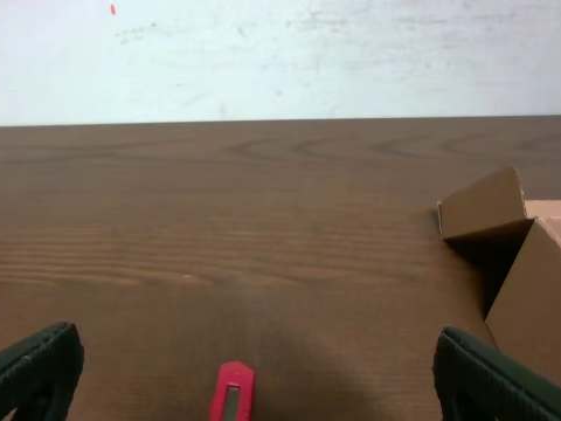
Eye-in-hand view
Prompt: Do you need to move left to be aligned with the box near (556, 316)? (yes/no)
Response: no

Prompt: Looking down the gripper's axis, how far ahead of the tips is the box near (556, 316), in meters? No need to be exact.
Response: approximately 0.10 meters

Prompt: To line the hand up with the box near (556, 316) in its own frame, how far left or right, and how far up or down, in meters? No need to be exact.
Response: 0.17 meters to the right / 0.08 meters down

